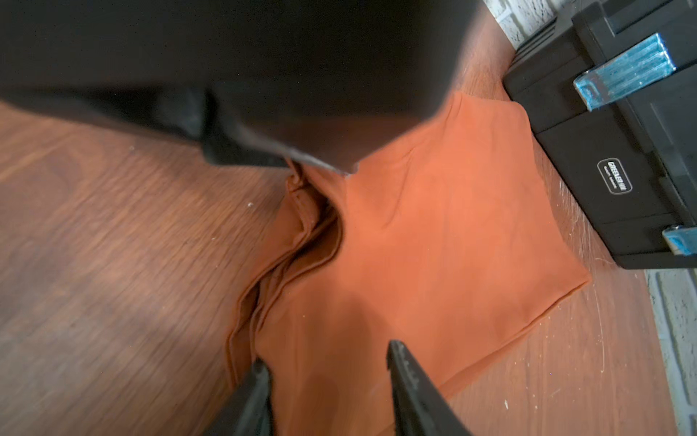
Operator: Are the camera and the surface at 526,333 separated by more than 12 centimetres? Yes or no?
Robot: Yes
Operator: Please tell me whether the surface at 613,281 or the surface at 428,172 is farther from the camera.
Robot: The surface at 613,281
Operator: Which is closest to the camera between the surface at 383,239 and the surface at 451,141?
Robot: The surface at 383,239
Operator: So how far away from us is the surface at 434,260 in this picture? Round it.
Robot: Approx. 18 centimetres
Operator: how far away is the surface at 92,241 from the camera in this shot
Round it.
Robot: Approx. 9 centimetres
Operator: Estimate, in the real 3D scene, the distance from the surface at 428,172 to the surface at 434,260. Round it.
Robot: Approx. 7 centimetres
